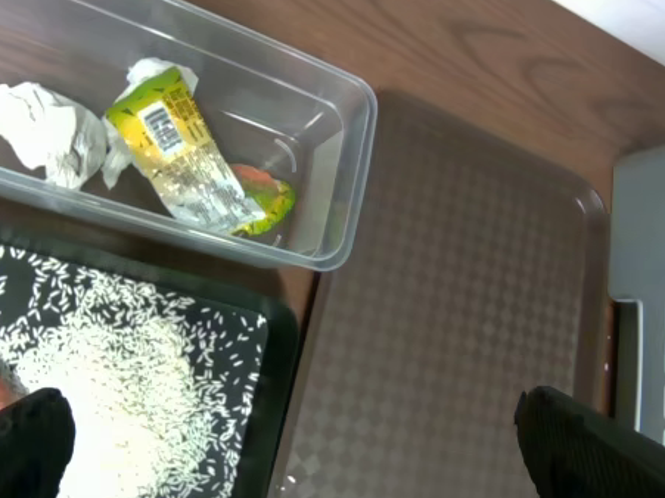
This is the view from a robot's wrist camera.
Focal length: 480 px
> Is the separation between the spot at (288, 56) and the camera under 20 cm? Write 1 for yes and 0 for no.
0
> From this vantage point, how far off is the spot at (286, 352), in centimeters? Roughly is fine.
Around 37 cm
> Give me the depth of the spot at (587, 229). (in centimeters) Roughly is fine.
Around 53 cm
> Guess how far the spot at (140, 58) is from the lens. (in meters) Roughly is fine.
Around 0.32 m
